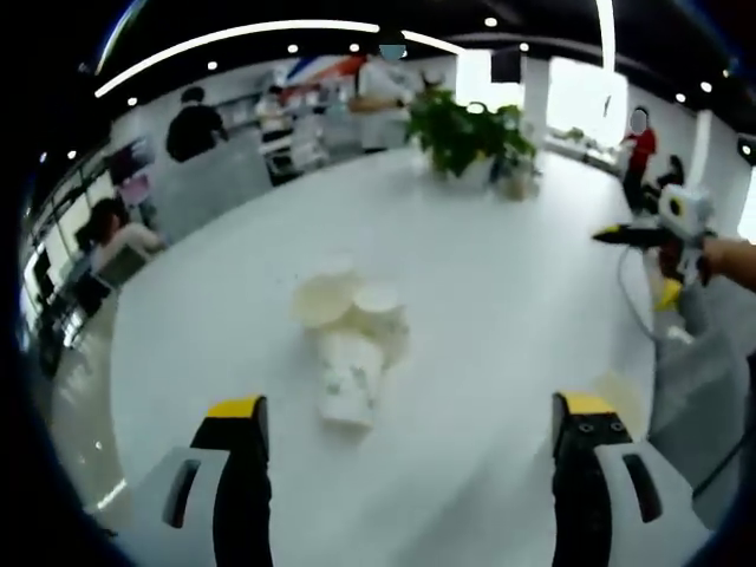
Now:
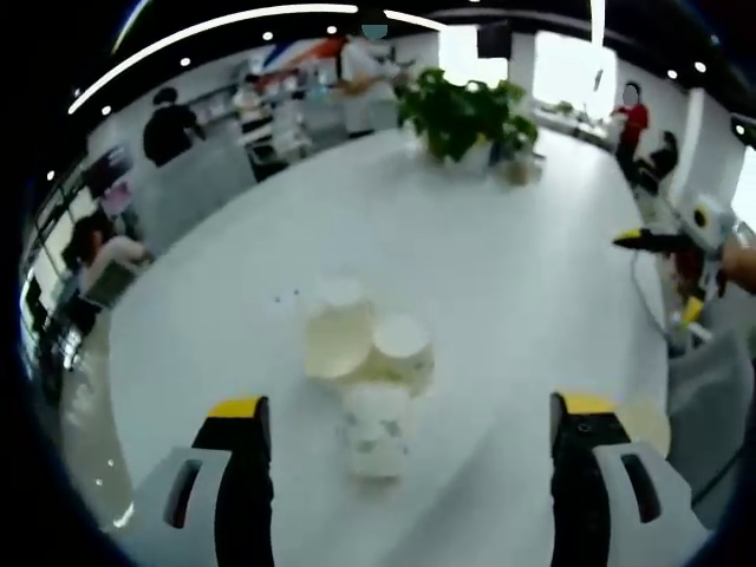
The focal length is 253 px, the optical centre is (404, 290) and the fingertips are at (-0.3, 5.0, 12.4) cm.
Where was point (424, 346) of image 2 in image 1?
[396, 306]
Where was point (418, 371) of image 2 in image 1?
[393, 334]
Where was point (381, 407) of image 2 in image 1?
[351, 354]
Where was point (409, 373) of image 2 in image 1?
[383, 334]
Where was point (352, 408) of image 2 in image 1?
[328, 355]
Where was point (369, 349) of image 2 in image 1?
[349, 306]
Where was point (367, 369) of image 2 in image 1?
[345, 324]
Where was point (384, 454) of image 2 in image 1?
[351, 398]
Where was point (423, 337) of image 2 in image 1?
[398, 301]
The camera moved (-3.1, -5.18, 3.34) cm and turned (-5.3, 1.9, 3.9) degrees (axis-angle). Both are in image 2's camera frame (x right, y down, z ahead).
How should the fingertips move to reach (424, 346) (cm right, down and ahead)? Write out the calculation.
Match in image 1: (396, 306)
Lens distortion: small
With the camera's turn undone = (396, 306) rotated by (5.3, -1.9, -3.9) degrees = (388, 283)
Shift in y = 283 - 346 = -63 px
Pixels from centre = 283 - 290 = -7 px
Depth = (focal length * move down - pixels from centre * move ahead) / shift = (253 * (-5.18) - (-7) * 3.34) / (-63) = (-1310.54 - (-23.38)) / (-63) = -1287.16 / (-63) = 20.4 cm
Right of the camera = (x - centre x) * depth / focal length = (424 - 404) * 20.4 / 253 = 1.6 cm
Down from the camera = (y - centre y) * depth / focal length = (346 - 290) * 20.4 / 253 = 4.5 cm
From the fingertips = (right, down, depth) - fingertips = (1.6, 4.5, 20.4) - (-0.3, 5.0, 12.4) = (1.9, -0.5, 8.0) cm
Between the fingers? no
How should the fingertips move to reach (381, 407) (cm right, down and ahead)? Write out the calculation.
Match in image 1: (351, 354)
Lens distortion: too large to triangulate
Depth by eye ~ 19.2 cm
Right of the camera ~ -1.9 cm
Down from the camera ~ 9.7 cm
From the fingertips = (right, down, depth) - fingertips = (-1.9, 9.7, 19.2) - (-0.3, 5.0, 12.4) = (-1.6, 4.7, 6.8) cm
Between the fingers? no
